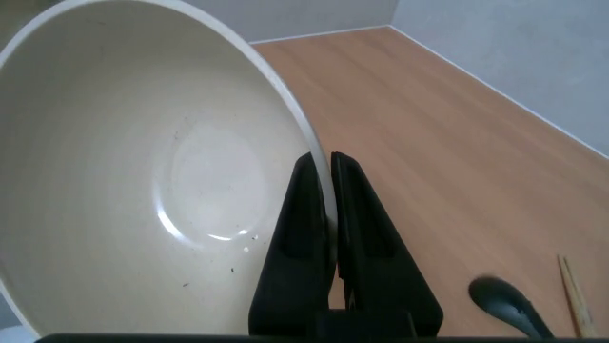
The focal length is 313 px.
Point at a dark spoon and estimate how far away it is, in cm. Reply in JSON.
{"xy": [510, 304], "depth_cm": 28.7}
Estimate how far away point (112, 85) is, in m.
0.14
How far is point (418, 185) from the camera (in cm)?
42.3
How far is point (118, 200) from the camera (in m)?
0.17
